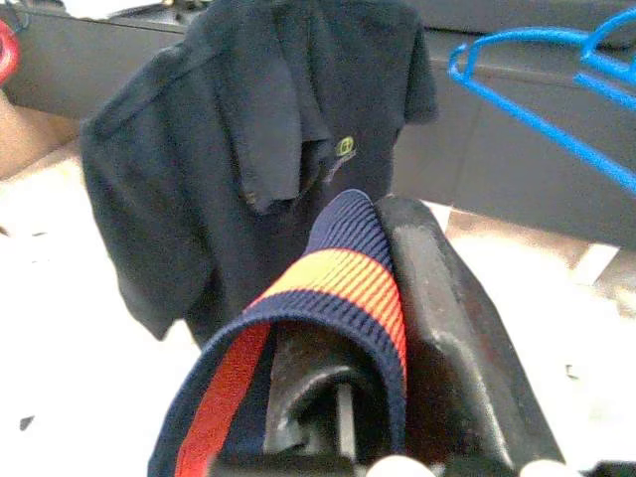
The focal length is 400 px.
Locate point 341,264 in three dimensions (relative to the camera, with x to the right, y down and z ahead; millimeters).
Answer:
(4, 5, 66)

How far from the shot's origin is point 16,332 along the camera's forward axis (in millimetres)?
975

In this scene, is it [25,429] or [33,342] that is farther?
[33,342]

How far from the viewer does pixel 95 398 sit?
0.861 metres

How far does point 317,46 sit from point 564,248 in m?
1.069

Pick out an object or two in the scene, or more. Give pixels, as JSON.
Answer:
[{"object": "red-orange striped band", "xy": [338, 288]}]

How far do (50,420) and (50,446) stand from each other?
0.054 m

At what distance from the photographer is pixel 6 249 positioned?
3.845 ft

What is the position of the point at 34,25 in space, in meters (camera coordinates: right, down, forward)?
(-0.763, -0.550, 1.072)

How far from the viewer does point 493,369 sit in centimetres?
7.0

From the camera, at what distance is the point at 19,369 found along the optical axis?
91.1 centimetres

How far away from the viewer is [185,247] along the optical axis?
16.15 inches

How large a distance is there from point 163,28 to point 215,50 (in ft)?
2.485

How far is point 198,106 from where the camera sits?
0.328 metres

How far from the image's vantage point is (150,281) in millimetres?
415

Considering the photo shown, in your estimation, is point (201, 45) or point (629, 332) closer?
point (201, 45)

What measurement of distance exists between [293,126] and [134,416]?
77.8cm
